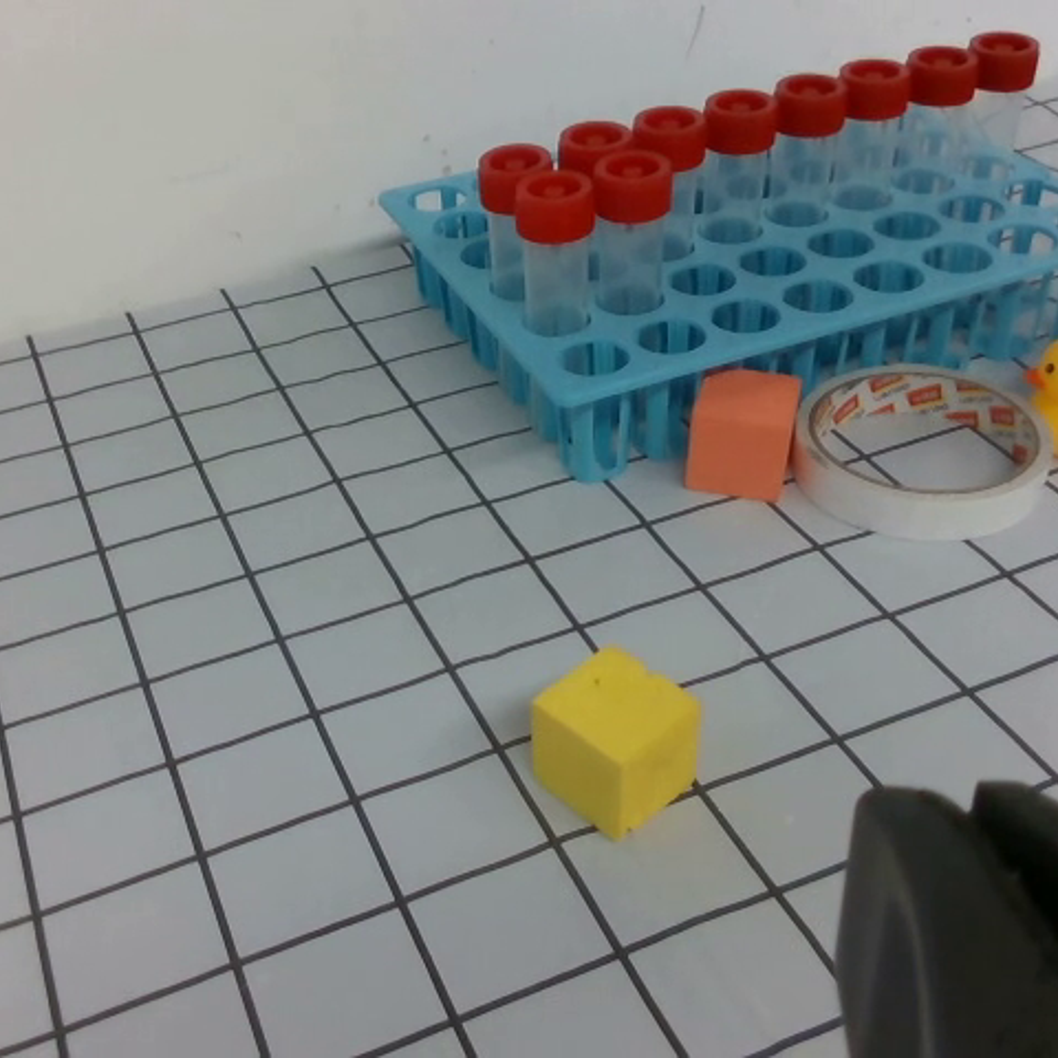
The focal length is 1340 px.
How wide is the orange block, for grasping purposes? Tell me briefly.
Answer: About 3.7 cm.
